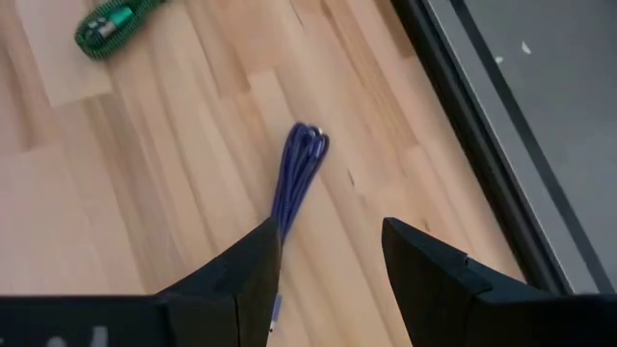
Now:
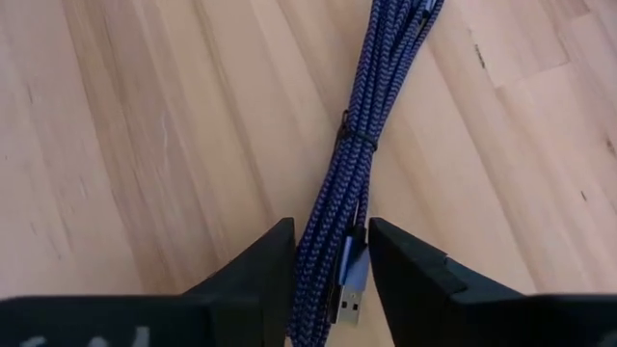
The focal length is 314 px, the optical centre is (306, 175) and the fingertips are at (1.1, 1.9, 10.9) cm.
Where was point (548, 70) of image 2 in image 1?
[392, 184]
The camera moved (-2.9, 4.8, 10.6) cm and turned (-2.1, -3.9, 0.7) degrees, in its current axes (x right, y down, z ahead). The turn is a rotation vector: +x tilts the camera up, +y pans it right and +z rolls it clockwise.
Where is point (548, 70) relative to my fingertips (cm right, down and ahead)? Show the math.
Same point in image 1: (392, 184)
Lens distortion: small
With the camera's turn undone = (392, 184) rotated by (2.1, 3.9, -0.7) degrees = (415, 171)
Shift in x = 415 − 548 = -133 px
Pixels from centre = 415 − 306 = 109 px
Depth = (focal length × move right − pixels from centre × move ahead) / shift = (314 × (-2.9) − 109 × 10.6) / (-133) = (-910.6 − 1155.4) / (-133) = -2066 / (-133) = 15.5 cm
Right of the camera ≈ 12.1 cm
Down from the camera ≈ -5.3 cm
From the fingertips = (right, down, depth) − fingertips = (12.1, -5.3, 15.5) − (1.1, 1.9, 10.9) = (11.0, -7.2, 4.6) cm
If I closed now, would that point be between the fingertips? no
